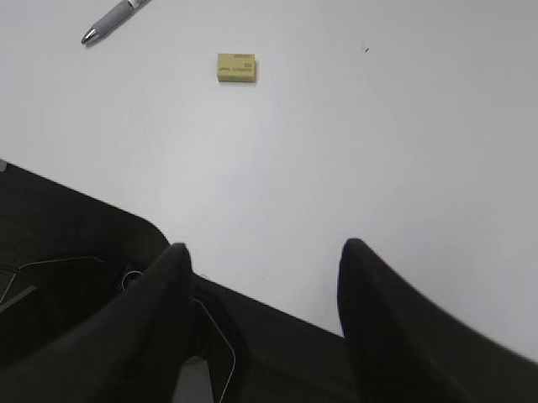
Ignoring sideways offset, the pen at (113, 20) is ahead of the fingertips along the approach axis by 29.4 cm.
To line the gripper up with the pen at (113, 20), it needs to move 12.8 cm to the left.
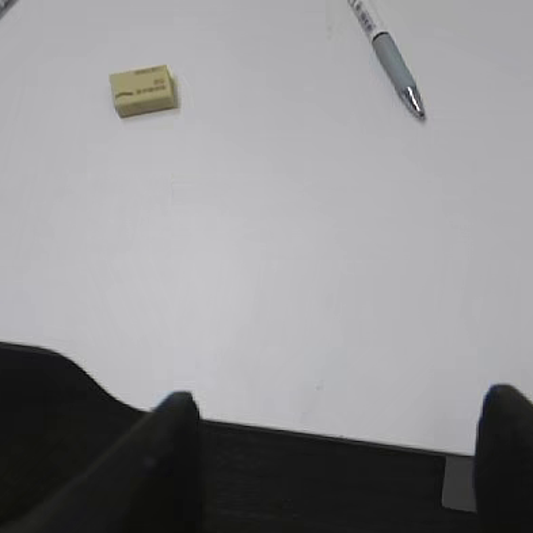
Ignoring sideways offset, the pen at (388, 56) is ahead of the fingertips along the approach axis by 29.6 cm.
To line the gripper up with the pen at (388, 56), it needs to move 3.1 cm to the right.
